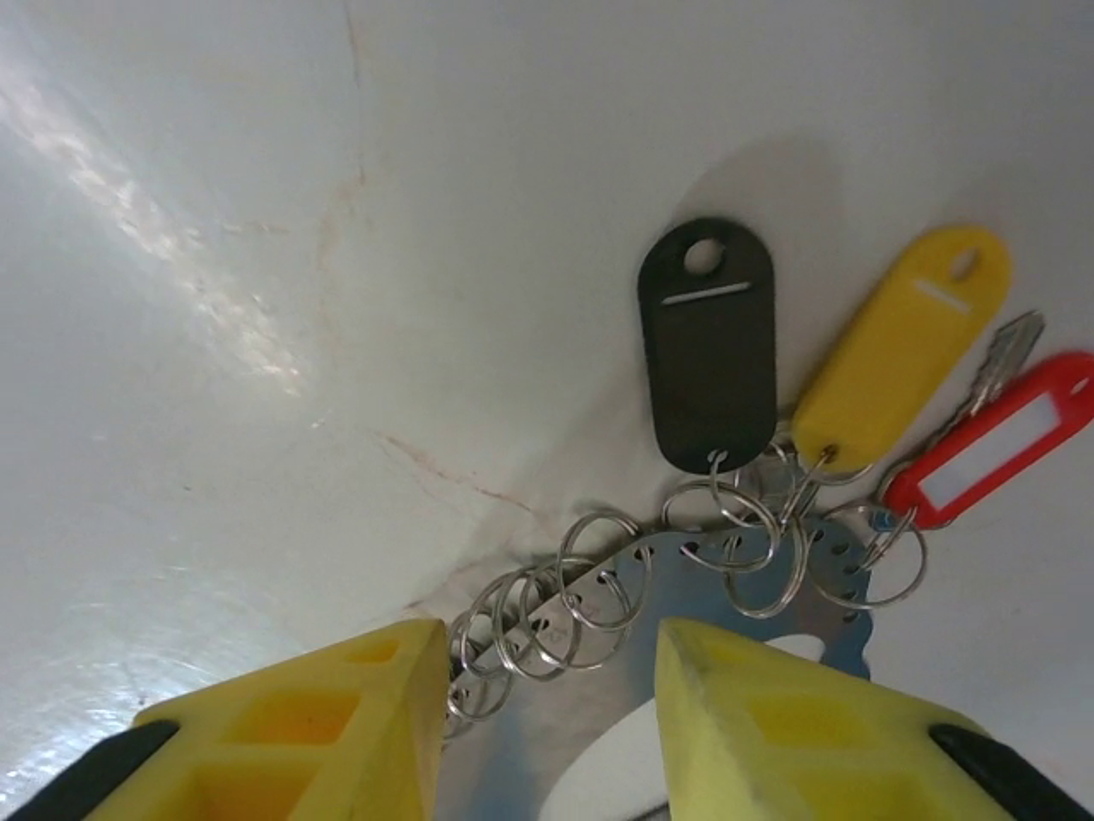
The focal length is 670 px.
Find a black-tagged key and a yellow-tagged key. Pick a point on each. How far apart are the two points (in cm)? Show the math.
Black-tagged key: at (705, 277), depth ≈ 10.7 cm
Yellow-tagged key: at (947, 283), depth ≈ 11.3 cm
Difference across the image ≈ 4.3 cm
Depth difference = 11.3 − 10.7 = 0.6 cm
Distance = √(difference across the image² + depth difference²) = √(4.3² + 0.6²) = 4.3 cm
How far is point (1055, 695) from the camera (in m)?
0.207
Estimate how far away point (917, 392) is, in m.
0.121
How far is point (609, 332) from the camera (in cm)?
11.3
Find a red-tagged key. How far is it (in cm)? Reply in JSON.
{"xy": [1046, 406], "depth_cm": 13.4}
